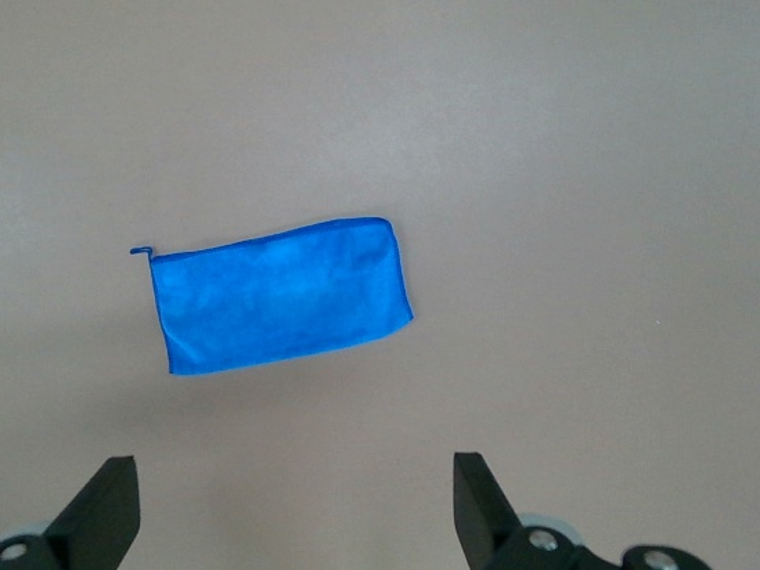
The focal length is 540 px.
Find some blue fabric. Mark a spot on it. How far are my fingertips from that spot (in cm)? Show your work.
Where the fingertips would meet: pixel (296, 464), depth ≈ 16.4 cm
Blue fabric: pixel (314, 288), depth ≈ 63.1 cm
Forward = object depth - fingertip depth = 63.1 - 16.4 = 46.7 cm
Right of the fingertips ≈ -0.9 cm
Down from the fingertips ≈ -3.7 cm
Distance = √(forward² + right² + down²) = √(46.7² + (-0.9)² + (-3.7)²) = 46.9 cm
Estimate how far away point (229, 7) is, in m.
0.60
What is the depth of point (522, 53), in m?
0.60
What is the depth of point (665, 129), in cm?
60.6
